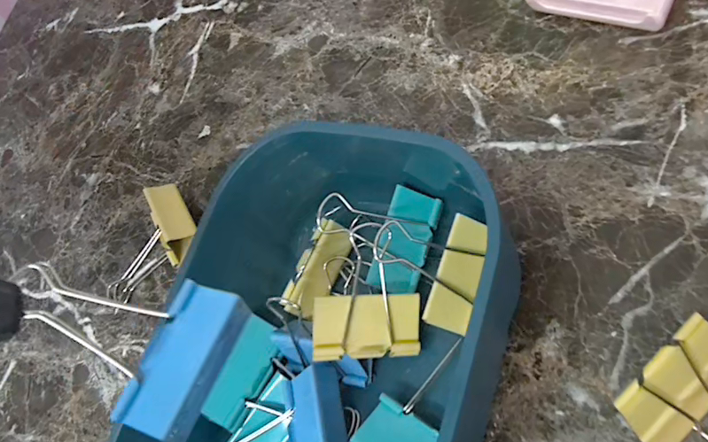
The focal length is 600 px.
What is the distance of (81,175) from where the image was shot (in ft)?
1.712

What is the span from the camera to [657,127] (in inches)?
10.60

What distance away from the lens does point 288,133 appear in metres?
0.312

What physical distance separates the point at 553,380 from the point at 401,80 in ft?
0.637

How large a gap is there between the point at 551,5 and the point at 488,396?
0.652ft

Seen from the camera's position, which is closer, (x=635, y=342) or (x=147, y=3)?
(x=635, y=342)

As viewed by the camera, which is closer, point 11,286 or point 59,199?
point 11,286

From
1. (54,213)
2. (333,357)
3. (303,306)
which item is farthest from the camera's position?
(54,213)

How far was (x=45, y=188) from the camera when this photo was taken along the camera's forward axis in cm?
54.3

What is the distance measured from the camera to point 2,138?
0.612m

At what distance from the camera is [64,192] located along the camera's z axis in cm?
52.6

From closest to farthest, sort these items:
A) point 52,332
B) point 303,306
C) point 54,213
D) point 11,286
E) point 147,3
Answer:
point 11,286 → point 303,306 → point 52,332 → point 54,213 → point 147,3

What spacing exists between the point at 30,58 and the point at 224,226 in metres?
0.425

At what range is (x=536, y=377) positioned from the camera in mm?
267

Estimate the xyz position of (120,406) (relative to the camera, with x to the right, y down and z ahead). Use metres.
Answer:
(-0.103, 0.078, 0.307)

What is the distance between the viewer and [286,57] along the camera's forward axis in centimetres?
43.8

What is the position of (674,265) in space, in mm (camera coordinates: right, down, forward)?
(144, 19, 246)

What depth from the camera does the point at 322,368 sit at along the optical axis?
30.4cm

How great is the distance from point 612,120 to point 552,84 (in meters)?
0.042

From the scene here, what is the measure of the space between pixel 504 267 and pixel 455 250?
0.158 feet

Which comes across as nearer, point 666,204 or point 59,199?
point 666,204

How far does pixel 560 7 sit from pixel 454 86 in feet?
0.244

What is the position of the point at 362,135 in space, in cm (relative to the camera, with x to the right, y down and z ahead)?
(0.7, -3.8, 28.5)
